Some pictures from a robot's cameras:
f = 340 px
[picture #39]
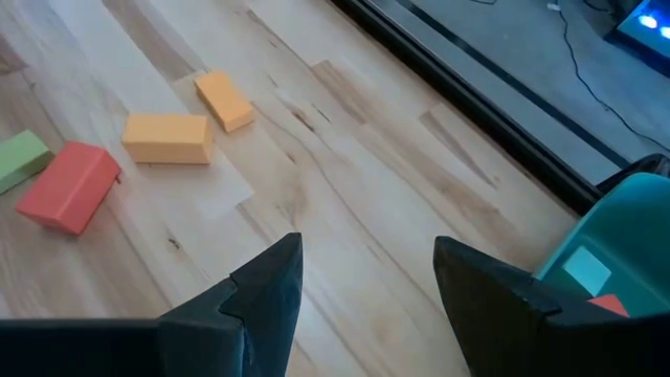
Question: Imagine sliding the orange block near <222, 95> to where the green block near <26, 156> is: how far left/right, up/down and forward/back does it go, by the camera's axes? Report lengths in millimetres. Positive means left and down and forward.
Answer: [+131, +61, -55]

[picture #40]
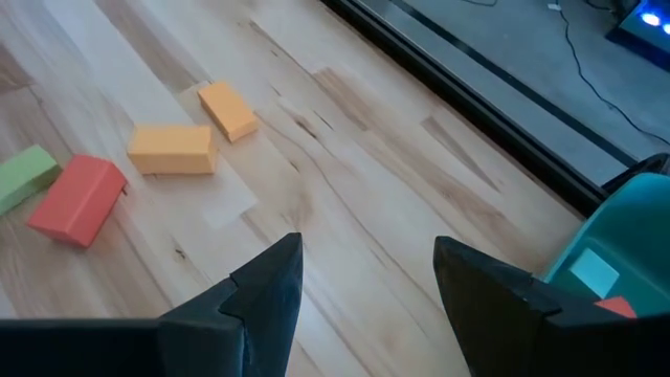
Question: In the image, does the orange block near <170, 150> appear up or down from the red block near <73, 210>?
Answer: up

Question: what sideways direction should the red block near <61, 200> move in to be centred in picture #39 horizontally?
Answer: right

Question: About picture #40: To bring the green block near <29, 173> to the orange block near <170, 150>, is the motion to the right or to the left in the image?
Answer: right

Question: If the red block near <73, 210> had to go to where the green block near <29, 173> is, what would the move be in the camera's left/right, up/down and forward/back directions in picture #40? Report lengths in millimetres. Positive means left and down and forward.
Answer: [+54, -28, +25]

